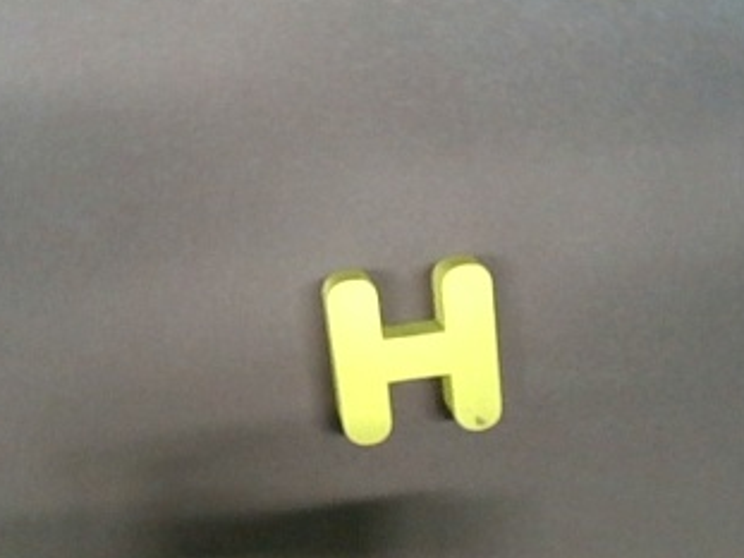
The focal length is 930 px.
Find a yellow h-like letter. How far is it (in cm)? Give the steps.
Pixel: (450, 348)
Endpoints: (333, 361), (497, 340)
Apparent size = √((497 - 333)² + (361 - 340)²) = 165 px
True size ≈ 2.9 cm
Distance = focal length · true size / apparent size = 930 · 2.9 / 165 = 16.3 cm
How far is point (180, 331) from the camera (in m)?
0.170
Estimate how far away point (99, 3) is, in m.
0.156
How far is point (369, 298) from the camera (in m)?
0.162
